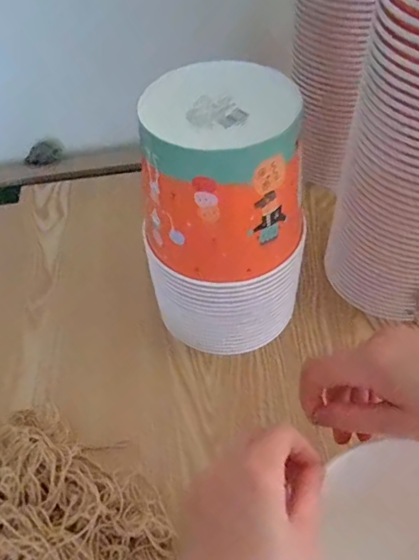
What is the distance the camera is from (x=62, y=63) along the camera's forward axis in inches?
33.26

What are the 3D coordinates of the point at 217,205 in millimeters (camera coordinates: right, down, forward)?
(6, -57, 348)

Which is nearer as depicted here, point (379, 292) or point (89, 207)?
point (379, 292)

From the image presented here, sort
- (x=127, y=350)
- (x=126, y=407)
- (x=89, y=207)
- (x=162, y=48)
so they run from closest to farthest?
(x=126, y=407) < (x=127, y=350) < (x=89, y=207) < (x=162, y=48)

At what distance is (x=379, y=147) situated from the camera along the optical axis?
40.5 centimetres

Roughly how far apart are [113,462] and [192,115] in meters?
0.32

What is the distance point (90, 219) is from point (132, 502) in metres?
0.39

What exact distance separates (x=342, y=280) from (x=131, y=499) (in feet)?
1.07

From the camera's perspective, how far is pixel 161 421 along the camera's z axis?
18.20 inches

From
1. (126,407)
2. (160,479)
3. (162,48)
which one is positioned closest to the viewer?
(160,479)

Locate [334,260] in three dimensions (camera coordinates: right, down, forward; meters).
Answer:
(0.148, -0.023, 0.531)

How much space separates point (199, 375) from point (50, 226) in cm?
32.4

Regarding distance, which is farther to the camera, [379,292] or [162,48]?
[162,48]

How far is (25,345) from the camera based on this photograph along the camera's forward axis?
527 millimetres

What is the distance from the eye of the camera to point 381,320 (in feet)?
1.69

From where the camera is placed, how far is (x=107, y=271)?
1.943 ft

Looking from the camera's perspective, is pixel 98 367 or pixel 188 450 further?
pixel 98 367

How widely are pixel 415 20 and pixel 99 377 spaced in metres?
0.43

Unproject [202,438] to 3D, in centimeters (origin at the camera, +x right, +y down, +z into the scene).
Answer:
(-0.7, 15.9, 45.1)

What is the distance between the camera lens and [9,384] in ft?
1.59

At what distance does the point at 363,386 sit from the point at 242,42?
0.61 metres

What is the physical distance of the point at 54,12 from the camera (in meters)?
0.80

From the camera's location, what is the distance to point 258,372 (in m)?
0.49
